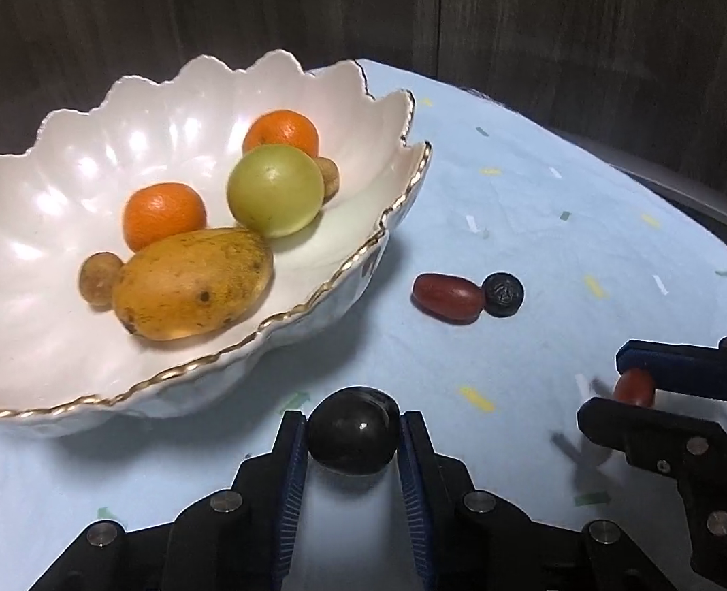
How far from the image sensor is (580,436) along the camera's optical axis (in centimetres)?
14.6

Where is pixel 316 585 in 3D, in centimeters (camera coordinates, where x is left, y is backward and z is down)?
(1.5, -11.3, 9.5)

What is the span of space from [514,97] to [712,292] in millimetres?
321

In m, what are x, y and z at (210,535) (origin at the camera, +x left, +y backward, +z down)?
(0.027, -0.062, 0.042)

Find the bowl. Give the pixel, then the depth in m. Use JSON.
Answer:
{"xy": [37, 235], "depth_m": 0.210}

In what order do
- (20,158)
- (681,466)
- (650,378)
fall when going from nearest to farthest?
(681,466) → (650,378) → (20,158)

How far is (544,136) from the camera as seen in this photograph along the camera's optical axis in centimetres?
29.8

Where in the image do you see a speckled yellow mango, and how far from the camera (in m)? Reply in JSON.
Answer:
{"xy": [192, 283], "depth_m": 0.153}

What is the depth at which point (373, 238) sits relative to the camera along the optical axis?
11.9cm

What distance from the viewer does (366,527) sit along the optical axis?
5.02 inches

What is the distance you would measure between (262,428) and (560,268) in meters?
0.168

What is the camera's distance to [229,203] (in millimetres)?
191

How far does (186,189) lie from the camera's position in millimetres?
190

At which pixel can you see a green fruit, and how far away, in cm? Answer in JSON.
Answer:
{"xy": [275, 189], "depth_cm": 18.5}

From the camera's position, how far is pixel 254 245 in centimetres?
17.6

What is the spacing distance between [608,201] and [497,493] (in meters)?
0.213

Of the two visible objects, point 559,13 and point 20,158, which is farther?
point 559,13

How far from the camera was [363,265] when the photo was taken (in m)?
0.121

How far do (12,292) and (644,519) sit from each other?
33.2cm

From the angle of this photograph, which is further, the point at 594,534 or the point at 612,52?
the point at 612,52
